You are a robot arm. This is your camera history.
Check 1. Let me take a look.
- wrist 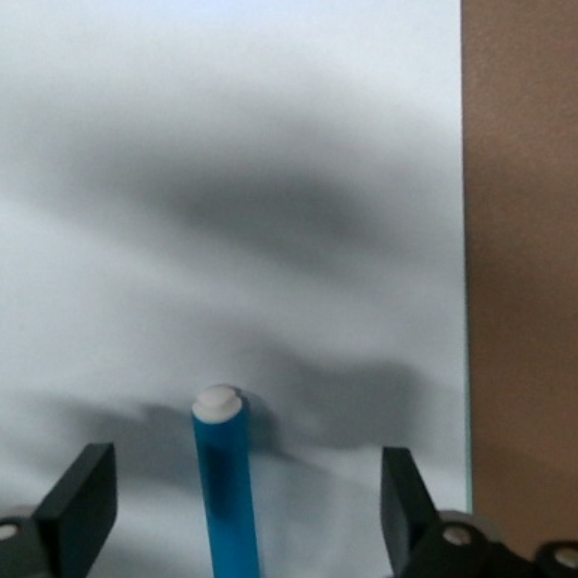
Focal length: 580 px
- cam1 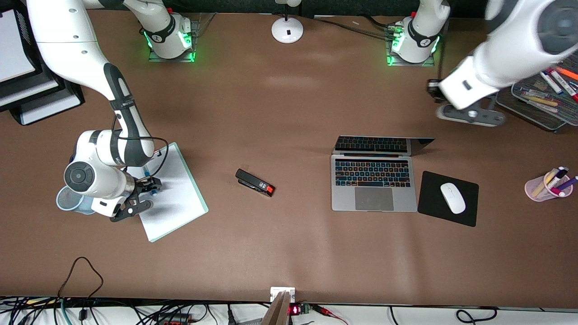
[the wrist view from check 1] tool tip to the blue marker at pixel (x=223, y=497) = 0.7 inches
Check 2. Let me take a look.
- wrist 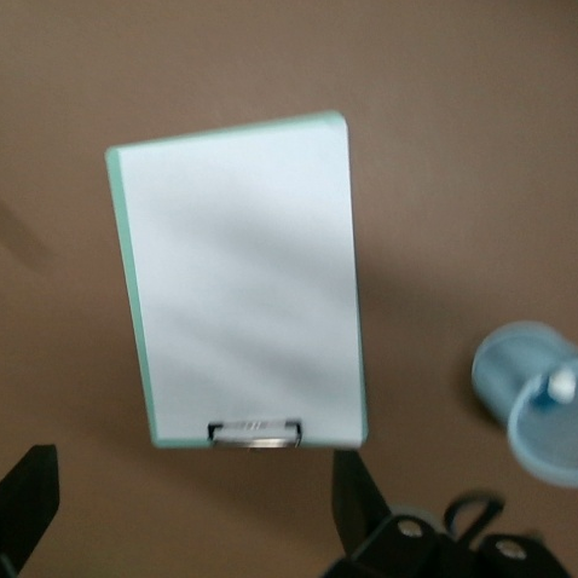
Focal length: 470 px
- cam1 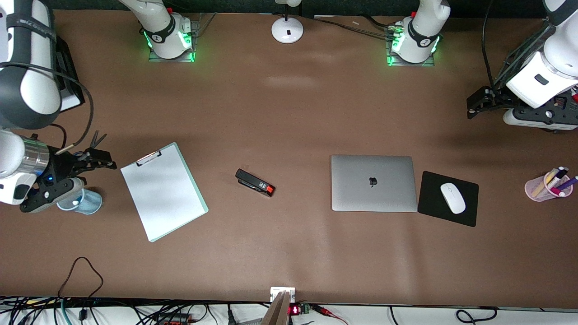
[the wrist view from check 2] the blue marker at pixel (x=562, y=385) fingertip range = 10.6 inches
